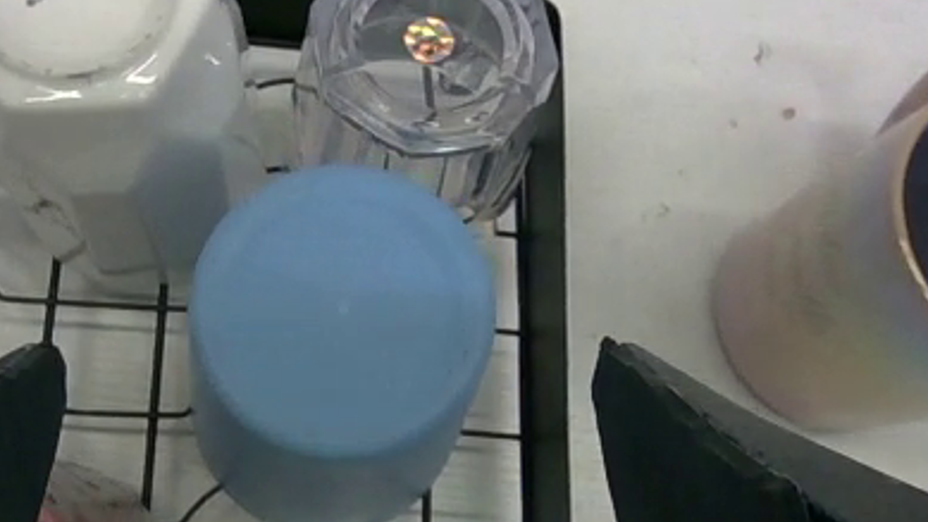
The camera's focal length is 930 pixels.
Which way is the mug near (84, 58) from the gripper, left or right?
left

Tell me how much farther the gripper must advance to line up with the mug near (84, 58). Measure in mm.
93 mm

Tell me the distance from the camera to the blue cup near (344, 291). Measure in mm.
179 mm

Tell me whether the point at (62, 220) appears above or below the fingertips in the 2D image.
above

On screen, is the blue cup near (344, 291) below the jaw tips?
no

